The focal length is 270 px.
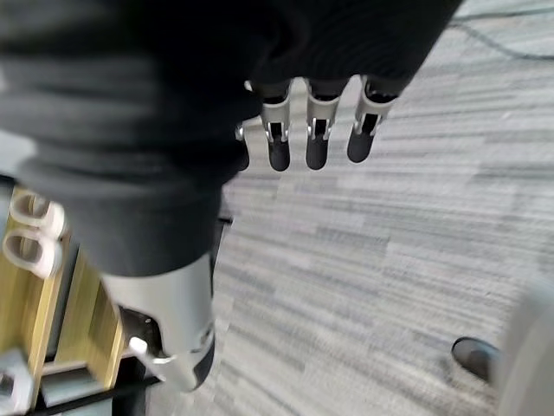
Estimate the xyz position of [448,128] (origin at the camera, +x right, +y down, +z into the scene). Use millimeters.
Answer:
(394, -198, 580)

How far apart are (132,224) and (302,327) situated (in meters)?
0.740

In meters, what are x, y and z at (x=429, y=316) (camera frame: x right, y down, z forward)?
(0.335, 0.194, 0.551)

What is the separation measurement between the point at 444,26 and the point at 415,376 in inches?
25.90

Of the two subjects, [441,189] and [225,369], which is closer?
[441,189]

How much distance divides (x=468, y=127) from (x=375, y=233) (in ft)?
0.936

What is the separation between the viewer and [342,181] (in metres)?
0.714

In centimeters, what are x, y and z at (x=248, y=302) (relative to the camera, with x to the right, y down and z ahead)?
(-5.2, 25.7, 85.1)

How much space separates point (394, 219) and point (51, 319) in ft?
2.703

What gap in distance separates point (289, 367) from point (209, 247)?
0.771 meters

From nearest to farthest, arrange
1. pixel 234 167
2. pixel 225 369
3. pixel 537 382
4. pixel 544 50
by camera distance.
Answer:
1. pixel 234 167
2. pixel 537 382
3. pixel 544 50
4. pixel 225 369

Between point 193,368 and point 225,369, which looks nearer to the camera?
point 193,368

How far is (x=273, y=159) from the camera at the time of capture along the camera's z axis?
0.630 feet

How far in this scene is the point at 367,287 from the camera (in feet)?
2.079

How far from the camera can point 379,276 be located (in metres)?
0.622

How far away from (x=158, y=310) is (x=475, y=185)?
657 millimetres

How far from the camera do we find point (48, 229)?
2.003 feet

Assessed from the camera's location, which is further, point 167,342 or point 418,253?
point 418,253

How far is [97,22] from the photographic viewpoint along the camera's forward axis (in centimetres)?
3.5

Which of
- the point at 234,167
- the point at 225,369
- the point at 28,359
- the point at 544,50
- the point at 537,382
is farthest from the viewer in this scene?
the point at 225,369

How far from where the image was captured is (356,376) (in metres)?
0.618

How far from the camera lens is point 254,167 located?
928mm

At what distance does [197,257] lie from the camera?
0.060 meters
